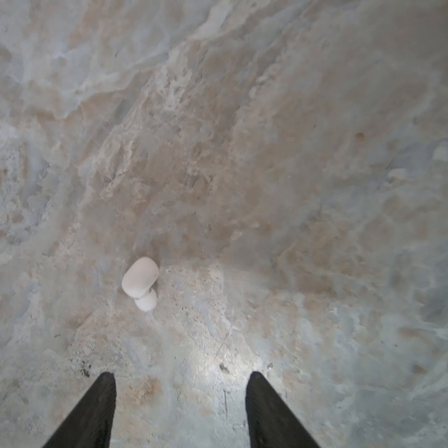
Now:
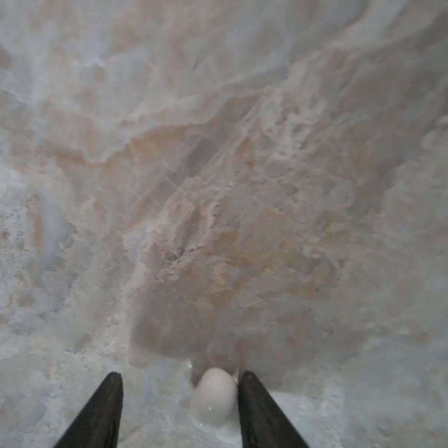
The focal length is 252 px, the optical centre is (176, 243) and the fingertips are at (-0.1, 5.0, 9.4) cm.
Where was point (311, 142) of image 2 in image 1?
[185, 98]
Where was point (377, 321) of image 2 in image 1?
[238, 218]
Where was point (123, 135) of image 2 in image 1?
[76, 100]
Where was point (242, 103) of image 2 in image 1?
[144, 75]
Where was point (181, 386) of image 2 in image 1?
[117, 277]
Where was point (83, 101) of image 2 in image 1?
[53, 80]
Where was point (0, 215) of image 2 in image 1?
[3, 158]
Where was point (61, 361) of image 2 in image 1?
[40, 263]
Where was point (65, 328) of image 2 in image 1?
[42, 237]
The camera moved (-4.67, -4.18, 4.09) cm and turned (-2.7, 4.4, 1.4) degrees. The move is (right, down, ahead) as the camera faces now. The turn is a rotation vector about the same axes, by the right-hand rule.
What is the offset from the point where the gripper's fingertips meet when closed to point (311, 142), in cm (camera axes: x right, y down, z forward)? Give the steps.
Same point in image 1: (185, 98)
Lens distortion: small
Corrected for the turn = (185, 98) rotated by (2.7, -4.4, -1.4) degrees = (162, 82)
Parallax in x = 162 - 311 = -149 px
Pixels from centre = 162 - 176 = -14 px
Depth = (focal length × move right - pixels from centre × move ahead) / parallax = (252 × (-4.67) - (-14) × 4.09) / (-149) = (-1176.84 - (-57.26)) / (-149) = -1119.58 / (-149) = 7.5 cm
Right of the camera ≈ 4.0 cm
Down from the camera ≈ -2.8 cm
From the fingertips = (right, down, depth) - fingertips = (4.0, -2.8, 7.5) - (-0.1, 5.0, 9.4) = (4.1, -7.8, -1.9) cm
If I closed now, would that point be between the fingertips? no
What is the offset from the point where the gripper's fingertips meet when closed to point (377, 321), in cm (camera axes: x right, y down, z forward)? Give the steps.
Same point in image 1: (238, 218)
Lens distortion: small
Corrected for the turn = (238, 218) rotated by (2.7, -4.4, -1.4) degrees = (217, 205)
Parallax in x = 217 - 377 = -160 px
Pixels from centre = 217 - 176 = 41 px
Depth = (focal length × move right - pixels from centre × move ahead) / parallax = (252 × (-4.67) - 41 × 4.09) / (-160) = (-1176.84 - 167.69) / (-160) = -1344.53 / (-160) = 8.4 cm
Right of the camera ≈ 6.8 cm
Down from the camera ≈ 2.4 cm
From the fingertips = (right, down, depth) - fingertips = (6.8, 2.4, 8.4) - (-0.1, 5.0, 9.4) = (6.9, -2.6, -1.0) cm
If I closed now, would that point be between the fingertips? no
